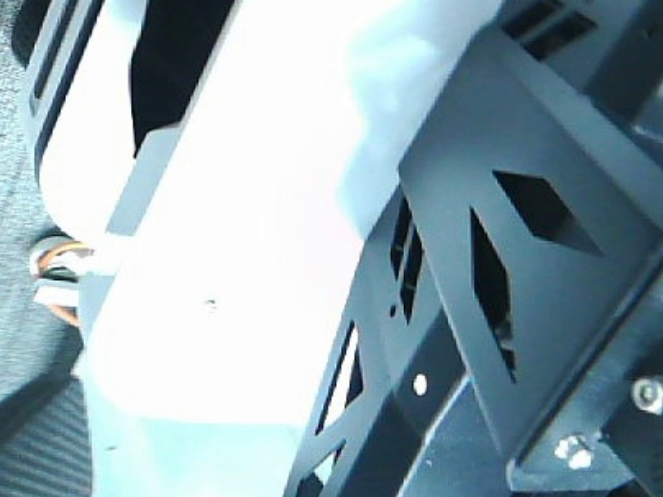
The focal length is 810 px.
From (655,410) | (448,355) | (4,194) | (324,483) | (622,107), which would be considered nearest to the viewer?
(655,410)

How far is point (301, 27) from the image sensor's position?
1.177ft

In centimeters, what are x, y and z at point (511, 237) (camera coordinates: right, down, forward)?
(5.9, -0.4, 26.1)

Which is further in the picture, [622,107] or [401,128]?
[401,128]

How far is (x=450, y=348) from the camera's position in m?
0.30

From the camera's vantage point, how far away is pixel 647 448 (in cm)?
20.5

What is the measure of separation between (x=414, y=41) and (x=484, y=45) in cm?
3.4

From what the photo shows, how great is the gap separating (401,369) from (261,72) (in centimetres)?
14.6

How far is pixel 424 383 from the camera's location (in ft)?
1.02

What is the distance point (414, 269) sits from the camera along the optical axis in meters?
0.36

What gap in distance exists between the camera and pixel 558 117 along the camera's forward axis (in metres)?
0.27

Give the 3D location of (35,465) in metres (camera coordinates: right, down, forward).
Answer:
(-0.036, 0.027, 0.104)

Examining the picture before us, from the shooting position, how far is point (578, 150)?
24.3 centimetres

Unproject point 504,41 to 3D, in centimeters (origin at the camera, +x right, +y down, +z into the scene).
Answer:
(7.7, -9.2, 35.4)

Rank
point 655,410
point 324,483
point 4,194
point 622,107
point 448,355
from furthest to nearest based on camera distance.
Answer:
point 4,194 > point 324,483 > point 448,355 > point 622,107 > point 655,410

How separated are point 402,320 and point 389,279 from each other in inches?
1.48

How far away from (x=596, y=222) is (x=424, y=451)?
0.13m

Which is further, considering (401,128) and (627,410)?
(401,128)

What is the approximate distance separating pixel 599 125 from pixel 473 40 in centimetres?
14.9

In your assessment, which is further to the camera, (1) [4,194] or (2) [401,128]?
(1) [4,194]

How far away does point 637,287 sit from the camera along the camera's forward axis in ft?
0.64

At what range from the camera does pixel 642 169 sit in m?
0.22

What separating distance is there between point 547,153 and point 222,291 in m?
0.22
